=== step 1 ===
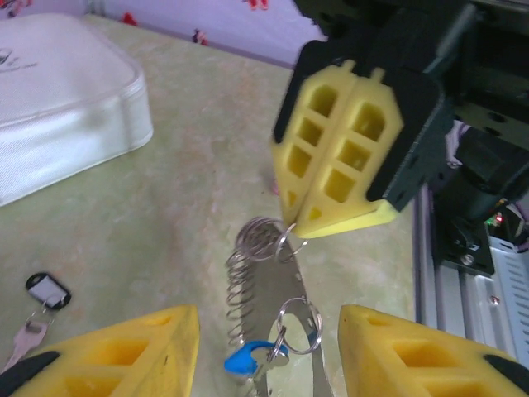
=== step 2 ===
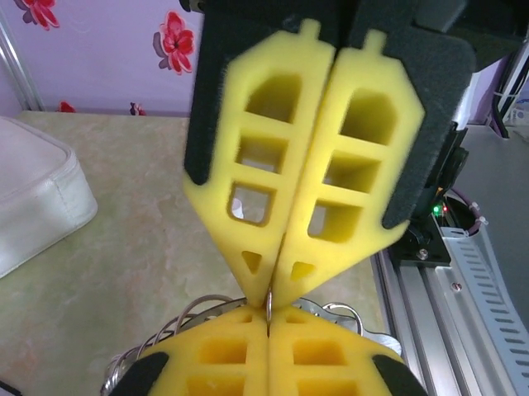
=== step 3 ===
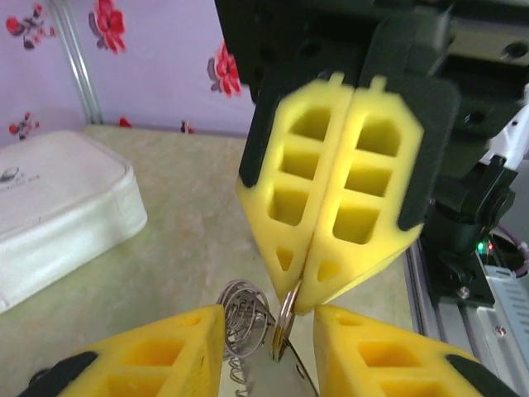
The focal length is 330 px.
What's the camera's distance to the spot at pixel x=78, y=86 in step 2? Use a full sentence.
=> Seen from the camera, the spot at pixel x=78, y=86 in step 2 lies at a depth of 73.4 cm.
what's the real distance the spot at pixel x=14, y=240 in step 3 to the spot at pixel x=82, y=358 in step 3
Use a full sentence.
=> A straight line from the spot at pixel x=14, y=240 in step 3 to the spot at pixel x=82, y=358 in step 3 would be 37.4 cm long.
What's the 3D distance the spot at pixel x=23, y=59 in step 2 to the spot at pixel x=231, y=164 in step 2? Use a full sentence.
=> The Euclidean distance from the spot at pixel x=23, y=59 in step 2 to the spot at pixel x=231, y=164 in step 2 measures 87.1 cm.
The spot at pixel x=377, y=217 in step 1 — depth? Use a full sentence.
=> Along the camera's viewing axis, the spot at pixel x=377, y=217 in step 1 is 11.2 cm out.
